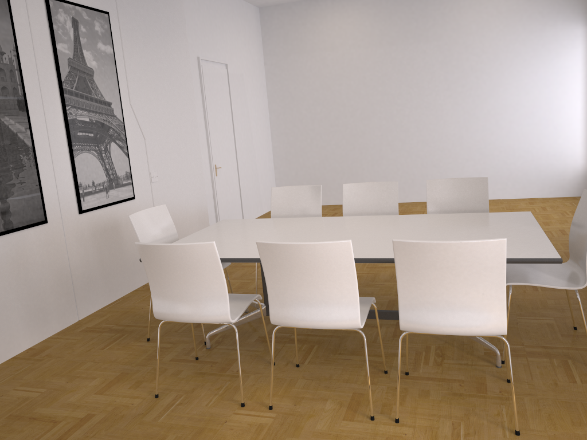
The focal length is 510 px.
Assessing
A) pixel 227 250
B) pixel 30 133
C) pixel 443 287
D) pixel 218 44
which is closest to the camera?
pixel 443 287

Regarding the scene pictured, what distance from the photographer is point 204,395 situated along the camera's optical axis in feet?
9.50

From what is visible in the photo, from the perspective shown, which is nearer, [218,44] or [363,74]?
[218,44]

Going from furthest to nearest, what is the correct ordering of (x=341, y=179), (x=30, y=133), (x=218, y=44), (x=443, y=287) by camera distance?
(x=341, y=179)
(x=218, y=44)
(x=30, y=133)
(x=443, y=287)

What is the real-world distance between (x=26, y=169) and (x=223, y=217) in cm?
359

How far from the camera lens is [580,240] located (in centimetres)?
298

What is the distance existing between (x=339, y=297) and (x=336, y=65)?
675 centimetres

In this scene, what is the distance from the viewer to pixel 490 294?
225cm

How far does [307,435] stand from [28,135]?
9.79ft

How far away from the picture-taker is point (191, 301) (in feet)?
8.95

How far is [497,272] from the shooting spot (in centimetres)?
220

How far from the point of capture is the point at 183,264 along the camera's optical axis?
8.69 feet

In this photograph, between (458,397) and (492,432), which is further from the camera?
(458,397)

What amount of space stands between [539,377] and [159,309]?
2.11 m

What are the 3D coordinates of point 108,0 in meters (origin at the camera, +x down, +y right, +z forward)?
(-1.96, -1.74, 4.78)

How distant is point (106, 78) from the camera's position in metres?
4.69

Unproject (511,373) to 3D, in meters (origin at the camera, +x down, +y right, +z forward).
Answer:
(0.75, 0.99, 2.31)

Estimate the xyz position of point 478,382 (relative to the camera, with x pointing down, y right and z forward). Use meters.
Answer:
(0.95, 1.01, 2.77)

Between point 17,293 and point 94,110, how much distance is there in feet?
5.66

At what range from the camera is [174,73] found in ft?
19.2

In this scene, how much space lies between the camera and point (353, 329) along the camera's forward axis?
2548mm

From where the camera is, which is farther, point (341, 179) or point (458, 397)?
point (341, 179)

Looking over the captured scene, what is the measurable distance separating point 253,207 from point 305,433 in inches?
236
